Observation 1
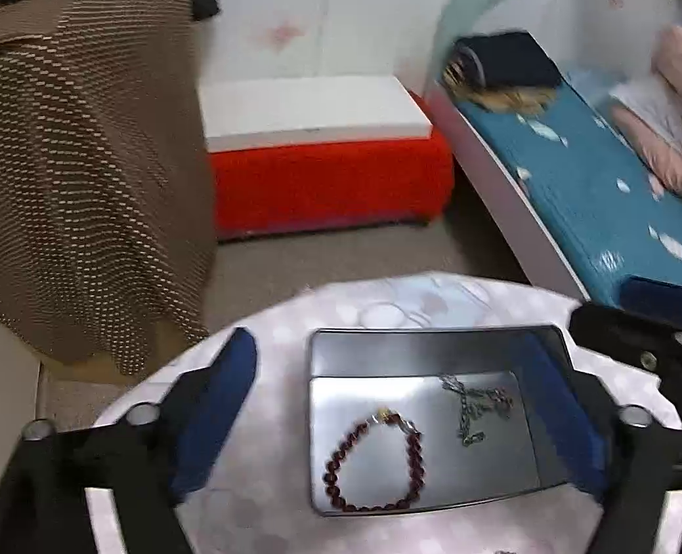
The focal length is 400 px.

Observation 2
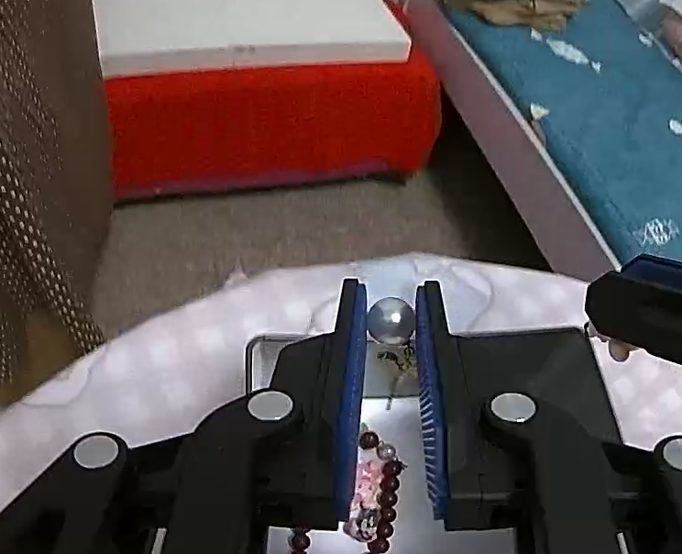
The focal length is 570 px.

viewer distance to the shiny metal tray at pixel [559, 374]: 0.23 metres
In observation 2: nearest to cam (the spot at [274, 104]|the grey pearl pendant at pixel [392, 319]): the grey pearl pendant at pixel [392, 319]
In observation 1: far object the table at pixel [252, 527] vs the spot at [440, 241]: the spot at [440, 241]
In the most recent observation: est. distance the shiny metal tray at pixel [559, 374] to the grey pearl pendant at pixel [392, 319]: 0.13 metres
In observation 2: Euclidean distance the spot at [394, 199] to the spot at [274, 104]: 0.41 metres
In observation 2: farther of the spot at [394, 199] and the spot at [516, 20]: the spot at [394, 199]
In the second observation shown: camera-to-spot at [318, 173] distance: 1.20 metres
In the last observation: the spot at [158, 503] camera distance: 0.07 metres
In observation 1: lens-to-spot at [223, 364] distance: 0.11 metres
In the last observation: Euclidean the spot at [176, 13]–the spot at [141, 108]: 0.22 metres
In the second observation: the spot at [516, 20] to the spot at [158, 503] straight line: 1.17 metres
